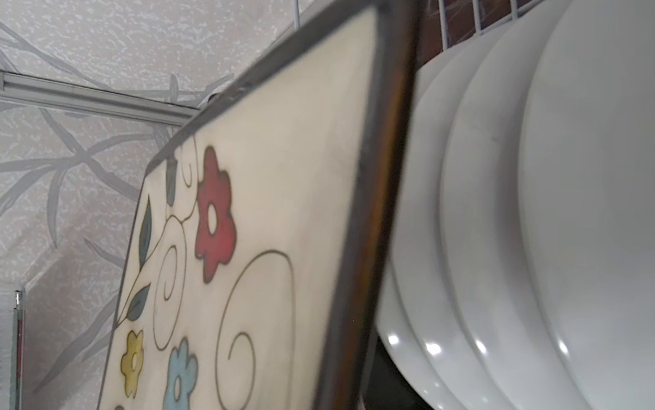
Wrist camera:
what is distance of the spot at pixel column 363, row 28 to the camera
[mm] 71
In this photo, does the spot at pixel column 306, row 92 lie less than 200 mm from the point the shot was taken from? Yes.
Distance of the spot at pixel column 116, row 113 from the lens? [mm] 701
